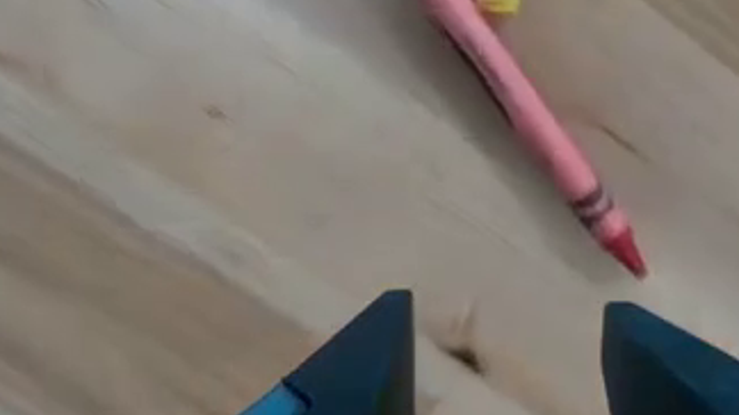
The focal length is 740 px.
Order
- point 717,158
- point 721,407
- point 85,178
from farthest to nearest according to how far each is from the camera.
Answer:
point 85,178, point 717,158, point 721,407

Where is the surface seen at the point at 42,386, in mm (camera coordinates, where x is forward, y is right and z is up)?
(192, -80, -44)

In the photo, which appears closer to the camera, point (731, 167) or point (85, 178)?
point (731, 167)

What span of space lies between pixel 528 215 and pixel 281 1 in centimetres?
6.9

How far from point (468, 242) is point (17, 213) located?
0.337ft

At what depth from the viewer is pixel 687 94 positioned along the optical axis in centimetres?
14.9

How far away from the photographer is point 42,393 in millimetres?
193

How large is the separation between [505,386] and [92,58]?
0.118 metres

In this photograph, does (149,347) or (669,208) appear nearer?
(669,208)

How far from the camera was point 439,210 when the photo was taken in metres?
0.164

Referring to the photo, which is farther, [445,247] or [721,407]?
[445,247]

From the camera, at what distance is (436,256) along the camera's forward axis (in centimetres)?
16.8

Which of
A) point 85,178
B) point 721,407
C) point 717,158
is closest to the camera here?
point 721,407

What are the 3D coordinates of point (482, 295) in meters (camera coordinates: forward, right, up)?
(0.170, 0.026, -0.020)

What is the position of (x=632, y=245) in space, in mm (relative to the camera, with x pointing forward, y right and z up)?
(158, 58, -8)

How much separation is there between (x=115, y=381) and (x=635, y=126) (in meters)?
0.137

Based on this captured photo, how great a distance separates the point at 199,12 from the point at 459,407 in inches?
4.25

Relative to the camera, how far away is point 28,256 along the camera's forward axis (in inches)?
7.14

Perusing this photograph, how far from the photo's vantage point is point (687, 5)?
0.143 metres

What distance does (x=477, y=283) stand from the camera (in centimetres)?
16.9

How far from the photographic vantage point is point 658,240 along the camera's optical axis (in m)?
0.160

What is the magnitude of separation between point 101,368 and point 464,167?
0.102m

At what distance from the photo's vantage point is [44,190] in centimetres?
17.5
